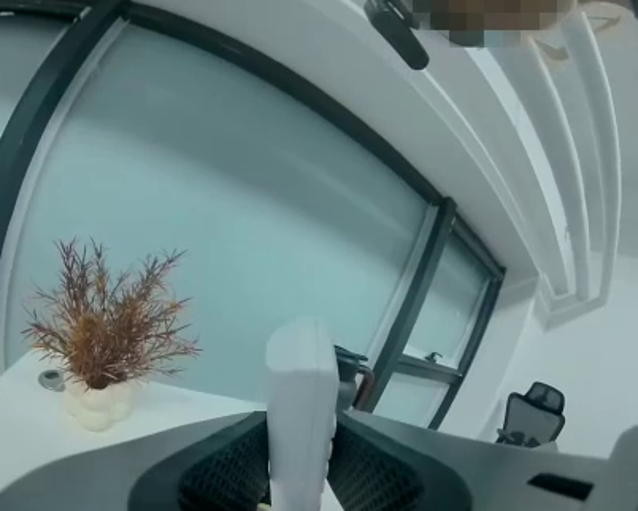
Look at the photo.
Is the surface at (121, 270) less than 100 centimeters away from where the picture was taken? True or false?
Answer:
true
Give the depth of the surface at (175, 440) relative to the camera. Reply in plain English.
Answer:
5.8 centimeters, roughly.
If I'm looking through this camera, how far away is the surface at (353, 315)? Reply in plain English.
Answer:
Looks like 105.9 centimeters.
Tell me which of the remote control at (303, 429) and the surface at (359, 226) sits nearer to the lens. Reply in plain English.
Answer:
It looks like the remote control at (303, 429) is nearer.
